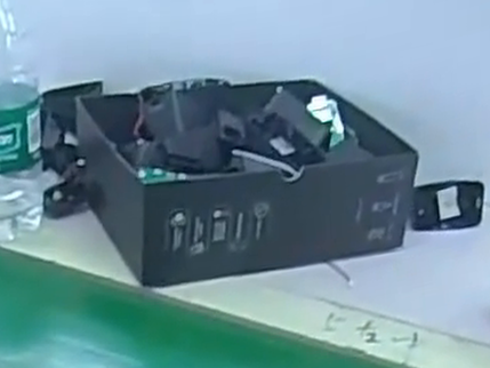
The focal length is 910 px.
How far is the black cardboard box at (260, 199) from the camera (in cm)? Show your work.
Endpoints: (86, 189), (419, 159)
Actual size: about 28.7 cm
Size in the image = sqrt((419 - 86)^2 + (189 - 159)^2) = 334 px
Distance from the camera = focal length * actual size / size in the image = 910 * 28.7 / 334 = 78.2 cm
